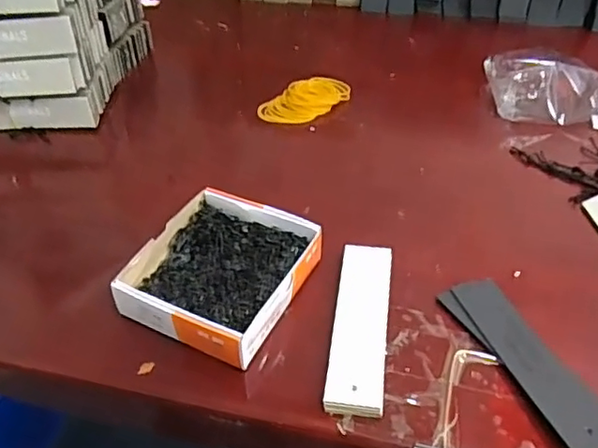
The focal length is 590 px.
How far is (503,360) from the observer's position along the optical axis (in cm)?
35.5

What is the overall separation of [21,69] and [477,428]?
0.46 m

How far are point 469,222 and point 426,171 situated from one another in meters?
0.07

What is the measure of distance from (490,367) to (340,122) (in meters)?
0.29

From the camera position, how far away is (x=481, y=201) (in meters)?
0.48

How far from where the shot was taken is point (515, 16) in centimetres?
72.0

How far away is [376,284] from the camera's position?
1.314 ft

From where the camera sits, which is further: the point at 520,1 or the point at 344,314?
the point at 520,1

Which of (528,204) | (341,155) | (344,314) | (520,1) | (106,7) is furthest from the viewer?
(520,1)

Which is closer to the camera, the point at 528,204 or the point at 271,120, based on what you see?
the point at 528,204

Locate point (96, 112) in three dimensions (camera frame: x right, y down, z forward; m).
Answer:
(-0.193, -0.105, 0.549)

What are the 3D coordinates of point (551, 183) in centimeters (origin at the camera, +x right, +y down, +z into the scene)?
(20.7, -3.4, 49.1)

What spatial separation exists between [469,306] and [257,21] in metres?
0.50

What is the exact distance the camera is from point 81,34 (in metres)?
0.51

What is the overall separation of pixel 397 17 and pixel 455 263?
1.457ft

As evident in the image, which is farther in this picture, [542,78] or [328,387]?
[542,78]

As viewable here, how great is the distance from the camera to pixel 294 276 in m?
0.38

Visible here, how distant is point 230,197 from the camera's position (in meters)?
0.42

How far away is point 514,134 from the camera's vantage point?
55.1cm

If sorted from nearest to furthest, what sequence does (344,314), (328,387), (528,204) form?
(328,387) → (344,314) → (528,204)

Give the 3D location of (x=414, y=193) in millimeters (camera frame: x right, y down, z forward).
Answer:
(94, -25, 483)

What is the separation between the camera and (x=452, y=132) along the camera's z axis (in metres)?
0.56

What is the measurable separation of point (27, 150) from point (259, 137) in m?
0.22
